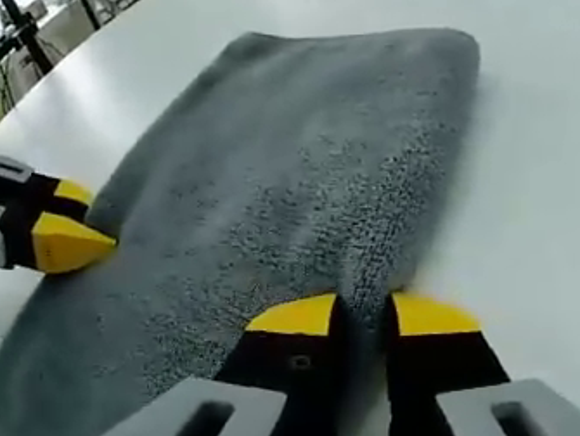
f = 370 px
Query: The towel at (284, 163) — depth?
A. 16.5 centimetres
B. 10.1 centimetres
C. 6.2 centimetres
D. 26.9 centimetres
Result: A.
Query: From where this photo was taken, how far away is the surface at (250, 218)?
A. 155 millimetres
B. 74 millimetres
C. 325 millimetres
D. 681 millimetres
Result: A.
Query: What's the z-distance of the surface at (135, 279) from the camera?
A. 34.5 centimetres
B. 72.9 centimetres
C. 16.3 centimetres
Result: C.
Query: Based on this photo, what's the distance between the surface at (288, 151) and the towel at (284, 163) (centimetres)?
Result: 0.7 centimetres.
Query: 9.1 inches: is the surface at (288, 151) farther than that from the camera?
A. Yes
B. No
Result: B.
